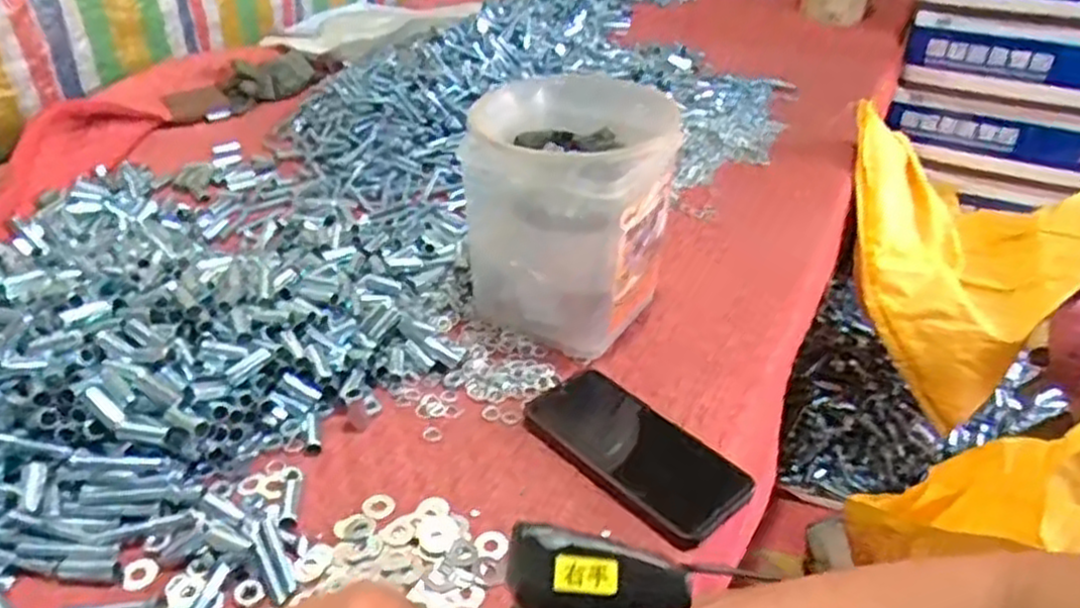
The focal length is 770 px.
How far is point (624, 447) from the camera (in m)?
0.568
